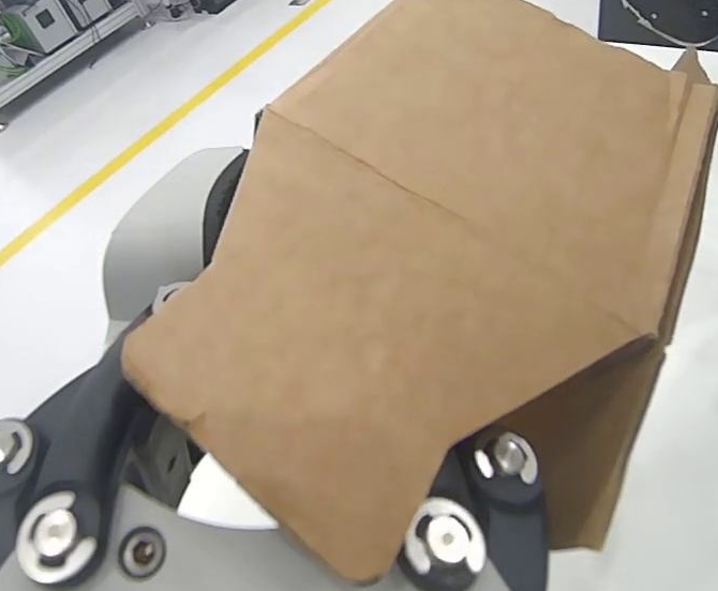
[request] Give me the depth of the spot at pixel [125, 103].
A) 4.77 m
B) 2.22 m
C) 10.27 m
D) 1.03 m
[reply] B
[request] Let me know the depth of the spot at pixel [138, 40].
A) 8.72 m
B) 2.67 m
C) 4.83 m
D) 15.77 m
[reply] B
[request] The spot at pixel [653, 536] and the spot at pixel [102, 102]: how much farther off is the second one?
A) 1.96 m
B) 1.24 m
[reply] A
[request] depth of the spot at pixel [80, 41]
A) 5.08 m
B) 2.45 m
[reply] B
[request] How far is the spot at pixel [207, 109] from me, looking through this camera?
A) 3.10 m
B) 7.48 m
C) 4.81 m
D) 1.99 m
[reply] D
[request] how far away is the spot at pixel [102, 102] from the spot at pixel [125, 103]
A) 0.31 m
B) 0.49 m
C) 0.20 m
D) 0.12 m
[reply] C
